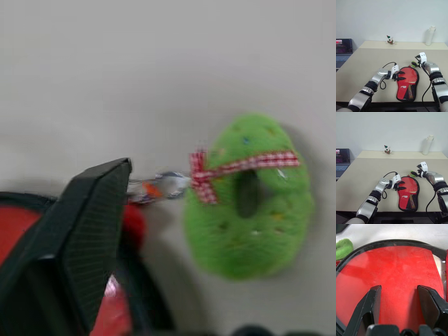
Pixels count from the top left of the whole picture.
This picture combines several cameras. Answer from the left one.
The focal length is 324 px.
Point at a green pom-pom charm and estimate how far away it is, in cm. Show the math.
Pixel: (254, 221)
Edge pixels: (234, 122), (258, 277)
Size in the image = √((258 - 234)² + (277 - 122)²) = 157 px
Actual size ≈ 7.2 cm
Distance from the camera = focal length · actual size / size in the image = 324 · 7.2 / 157 = 14.9 cm
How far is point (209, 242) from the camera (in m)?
0.14
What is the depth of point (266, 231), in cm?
13.6
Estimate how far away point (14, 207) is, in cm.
15.8
